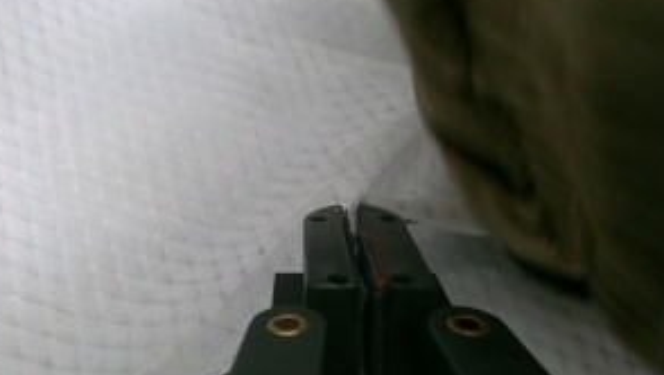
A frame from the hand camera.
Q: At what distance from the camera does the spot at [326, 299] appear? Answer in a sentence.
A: I'd estimate 0.077 metres.
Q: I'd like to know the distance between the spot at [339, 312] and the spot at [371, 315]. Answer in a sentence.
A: They're about 0.006 metres apart.
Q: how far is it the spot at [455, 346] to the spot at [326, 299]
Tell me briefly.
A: Around 0.022 metres, point to point.
